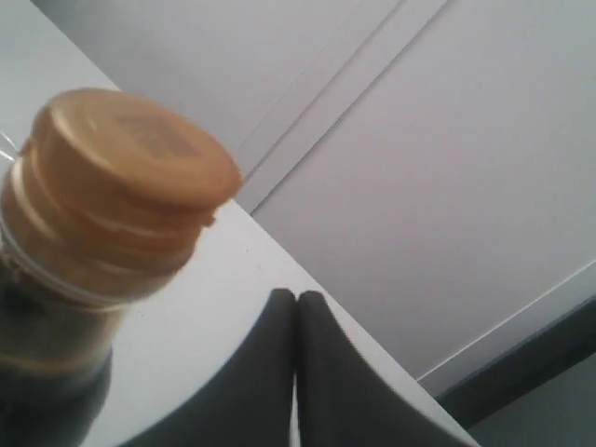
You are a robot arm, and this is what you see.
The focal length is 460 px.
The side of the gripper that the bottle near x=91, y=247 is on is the left.
